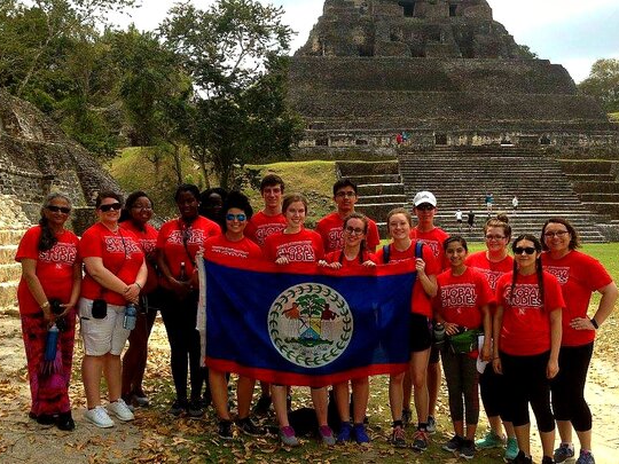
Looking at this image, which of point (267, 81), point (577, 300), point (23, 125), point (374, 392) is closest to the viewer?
point (577, 300)

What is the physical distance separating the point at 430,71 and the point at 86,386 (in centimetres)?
3933

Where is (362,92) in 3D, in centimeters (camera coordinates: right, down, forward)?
(308, -808, 3920)

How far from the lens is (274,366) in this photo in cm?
523

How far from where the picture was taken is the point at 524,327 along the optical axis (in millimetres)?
4746

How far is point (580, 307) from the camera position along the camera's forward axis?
487 centimetres

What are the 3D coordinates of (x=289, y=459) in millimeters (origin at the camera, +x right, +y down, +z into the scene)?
(-145, 1658, 4941)

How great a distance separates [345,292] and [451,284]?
805mm

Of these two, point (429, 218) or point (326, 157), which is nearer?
point (429, 218)

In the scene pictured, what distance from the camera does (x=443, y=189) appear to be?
27.6 metres

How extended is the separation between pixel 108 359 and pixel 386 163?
25.2 meters

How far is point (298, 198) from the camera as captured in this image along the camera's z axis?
5.21m

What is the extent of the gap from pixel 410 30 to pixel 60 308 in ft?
144

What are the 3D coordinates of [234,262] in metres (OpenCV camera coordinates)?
(-0.57, 0.24, 5.21)

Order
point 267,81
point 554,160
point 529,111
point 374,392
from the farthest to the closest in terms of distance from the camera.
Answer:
point 529,111, point 554,160, point 267,81, point 374,392

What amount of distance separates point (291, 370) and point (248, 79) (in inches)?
794

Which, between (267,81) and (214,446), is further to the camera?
(267,81)

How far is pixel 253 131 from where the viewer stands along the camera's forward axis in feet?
79.1

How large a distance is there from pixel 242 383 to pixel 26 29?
28608 millimetres

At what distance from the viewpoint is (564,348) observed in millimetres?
4931

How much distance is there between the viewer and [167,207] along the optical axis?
2622 cm

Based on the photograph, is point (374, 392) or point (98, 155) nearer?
point (374, 392)

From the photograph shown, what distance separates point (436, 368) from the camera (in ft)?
18.3
